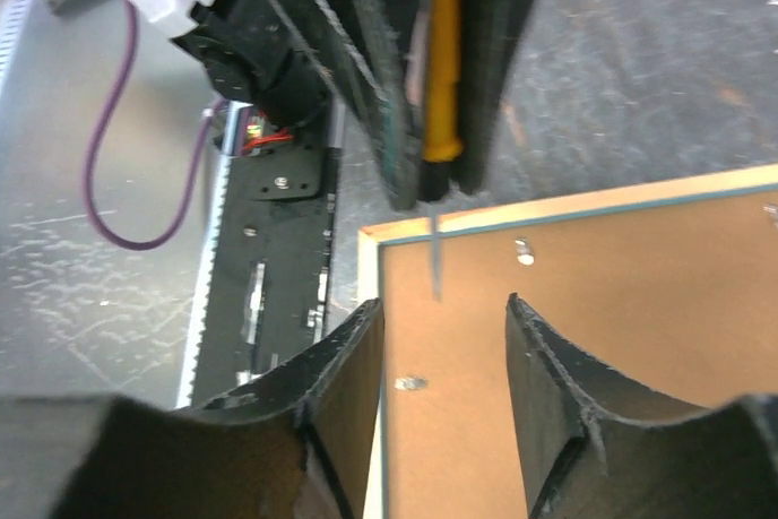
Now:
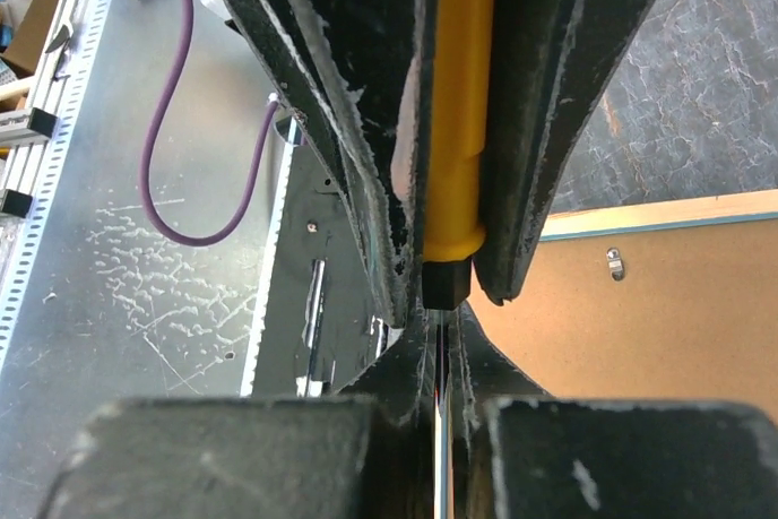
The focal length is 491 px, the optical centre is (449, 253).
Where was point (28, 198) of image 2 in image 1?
out of view
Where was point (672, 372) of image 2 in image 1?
[572, 335]
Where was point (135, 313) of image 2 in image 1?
[60, 326]
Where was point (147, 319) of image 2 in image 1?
[74, 330]
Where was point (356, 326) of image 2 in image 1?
[296, 320]
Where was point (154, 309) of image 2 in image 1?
[82, 319]
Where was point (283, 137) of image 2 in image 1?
[219, 150]
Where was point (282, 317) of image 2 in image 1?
[221, 317]
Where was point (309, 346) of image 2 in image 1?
[249, 342]
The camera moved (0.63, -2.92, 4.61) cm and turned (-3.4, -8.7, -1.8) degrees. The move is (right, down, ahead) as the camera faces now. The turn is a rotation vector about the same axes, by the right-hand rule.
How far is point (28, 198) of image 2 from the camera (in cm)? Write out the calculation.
Match in image 1: out of view, so can't triangulate
Estimated depth: about 58.6 cm
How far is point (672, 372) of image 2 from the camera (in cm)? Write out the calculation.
Match in image 1: (572, 335)
Lens distortion: small
With the camera's turn undone = (572, 335) rotated by (3.4, 8.7, 1.8) degrees = (651, 314)
Shift in y = 314 - 372 = -58 px
Pixels from centre = 314 - 253 = 61 px
Depth = (focal length * move down - pixels from centre * move ahead) / shift = (491 * (-2.92) - 61 * 4.61) / (-58) = (-1433.72 - 281.21) / (-58) = -1714.93 / (-58) = 29.6 cm
